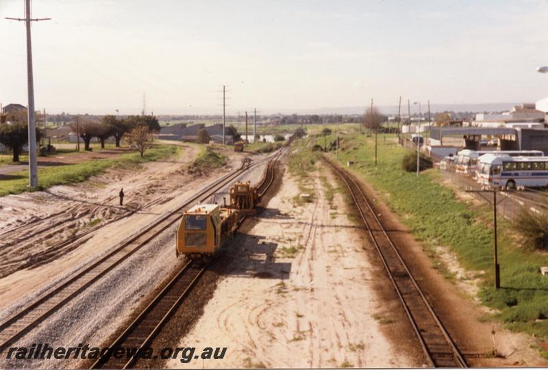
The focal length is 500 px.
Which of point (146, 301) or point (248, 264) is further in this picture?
point (248, 264)

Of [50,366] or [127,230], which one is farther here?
[127,230]

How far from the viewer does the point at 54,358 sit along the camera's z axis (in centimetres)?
1520

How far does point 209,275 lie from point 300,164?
5381 cm

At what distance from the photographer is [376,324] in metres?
18.1

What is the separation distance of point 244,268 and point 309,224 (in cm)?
1092

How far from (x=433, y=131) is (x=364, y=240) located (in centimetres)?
5128

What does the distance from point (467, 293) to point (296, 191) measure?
29.5 m

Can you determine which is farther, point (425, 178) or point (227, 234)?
point (425, 178)

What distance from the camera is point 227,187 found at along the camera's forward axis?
5225cm

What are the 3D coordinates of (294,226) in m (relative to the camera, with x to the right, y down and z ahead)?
(1.39, 2.82, 34.59)

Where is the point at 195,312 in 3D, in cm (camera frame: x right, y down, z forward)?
(-294, 478, 1889)

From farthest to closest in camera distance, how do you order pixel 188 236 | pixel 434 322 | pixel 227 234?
1. pixel 227 234
2. pixel 188 236
3. pixel 434 322

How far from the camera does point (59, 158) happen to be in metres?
69.0

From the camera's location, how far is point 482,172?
134 feet

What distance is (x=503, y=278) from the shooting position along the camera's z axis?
2180 centimetres

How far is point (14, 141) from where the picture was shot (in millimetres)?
58844

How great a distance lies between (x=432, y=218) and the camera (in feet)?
113

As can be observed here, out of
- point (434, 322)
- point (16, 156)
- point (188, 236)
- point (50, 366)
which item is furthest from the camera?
point (16, 156)

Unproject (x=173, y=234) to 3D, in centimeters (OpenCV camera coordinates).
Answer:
(-610, 304, 3058)

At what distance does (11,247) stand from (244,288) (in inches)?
556

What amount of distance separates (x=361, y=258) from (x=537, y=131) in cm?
4469

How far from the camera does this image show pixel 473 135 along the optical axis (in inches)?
2630
